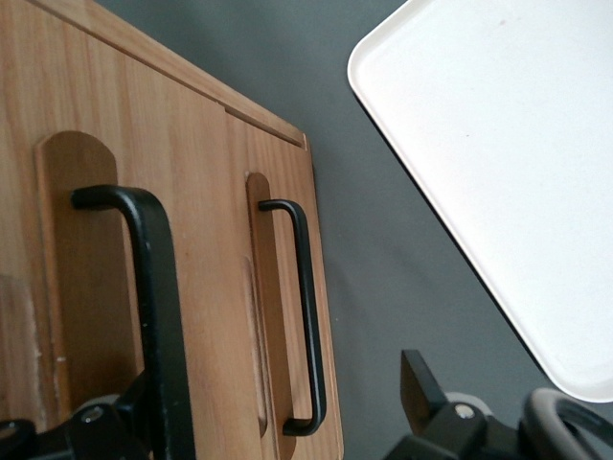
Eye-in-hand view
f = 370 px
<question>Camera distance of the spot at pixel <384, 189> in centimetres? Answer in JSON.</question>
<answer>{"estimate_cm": 36.9}</answer>
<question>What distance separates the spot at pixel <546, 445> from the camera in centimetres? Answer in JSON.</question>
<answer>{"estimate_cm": 8.2}</answer>
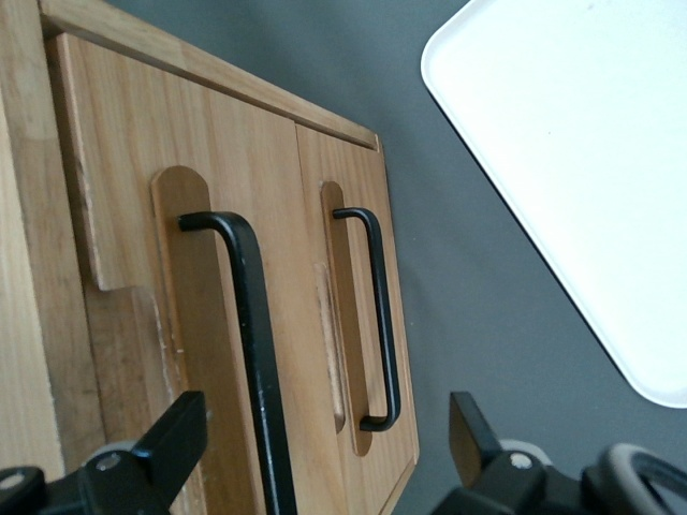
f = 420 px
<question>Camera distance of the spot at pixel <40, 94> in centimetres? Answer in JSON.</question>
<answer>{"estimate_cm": 13.4}</answer>
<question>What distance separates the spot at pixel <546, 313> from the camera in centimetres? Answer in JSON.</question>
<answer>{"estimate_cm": 37.4}</answer>
